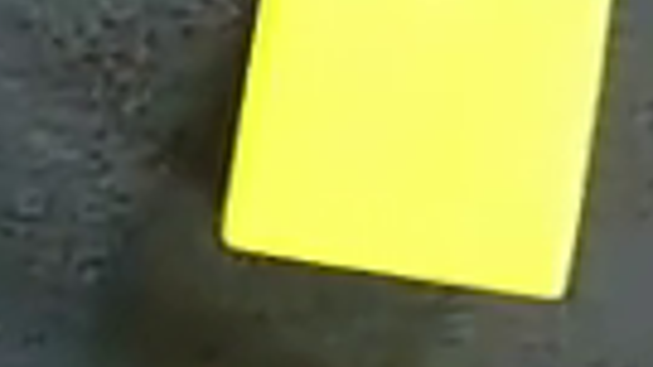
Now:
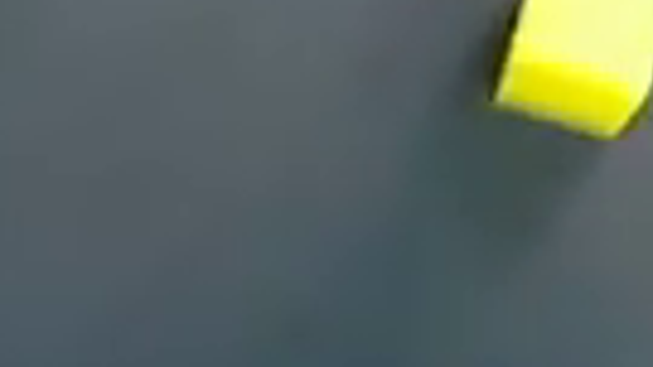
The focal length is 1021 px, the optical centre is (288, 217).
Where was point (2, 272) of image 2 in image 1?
out of view
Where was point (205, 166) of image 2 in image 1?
out of view
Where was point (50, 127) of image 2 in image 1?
out of view
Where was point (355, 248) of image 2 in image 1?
out of view
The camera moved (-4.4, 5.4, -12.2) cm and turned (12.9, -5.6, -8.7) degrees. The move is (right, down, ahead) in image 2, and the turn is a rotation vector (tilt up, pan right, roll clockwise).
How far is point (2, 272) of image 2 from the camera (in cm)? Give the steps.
Match in image 1: out of view, so can't triangulate
Depth ~ 23.8 cm
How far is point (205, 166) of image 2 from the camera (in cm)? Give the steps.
Match in image 1: out of view, so can't triangulate
Depth ~ 23.9 cm
